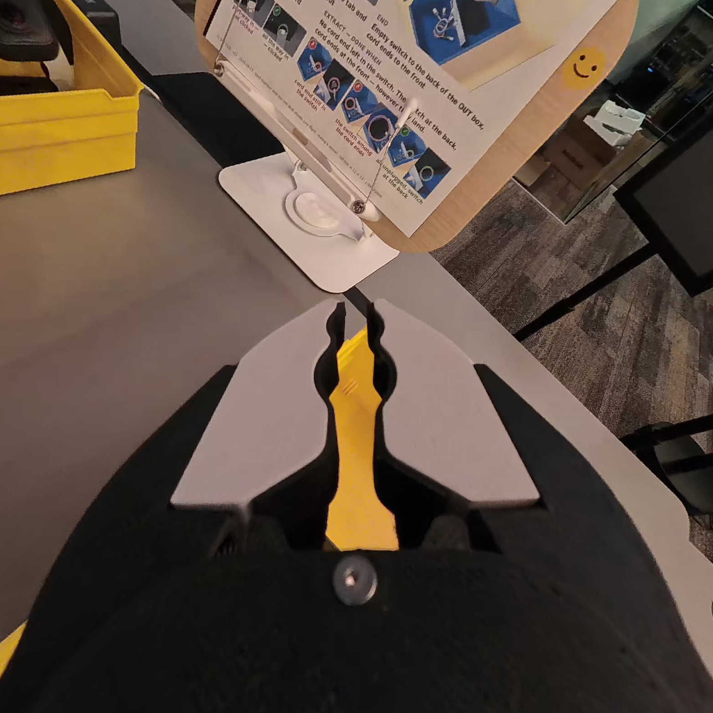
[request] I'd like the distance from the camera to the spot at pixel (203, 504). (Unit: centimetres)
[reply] 6.7 centimetres
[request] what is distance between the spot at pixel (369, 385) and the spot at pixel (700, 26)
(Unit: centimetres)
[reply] 684.3 centimetres
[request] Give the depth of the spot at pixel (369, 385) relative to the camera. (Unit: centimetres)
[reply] 36.5 centimetres
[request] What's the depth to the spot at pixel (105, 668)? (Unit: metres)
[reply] 0.046 metres
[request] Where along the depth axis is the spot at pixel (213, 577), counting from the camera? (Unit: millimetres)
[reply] 54 millimetres
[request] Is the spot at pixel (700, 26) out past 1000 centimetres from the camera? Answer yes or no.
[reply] no
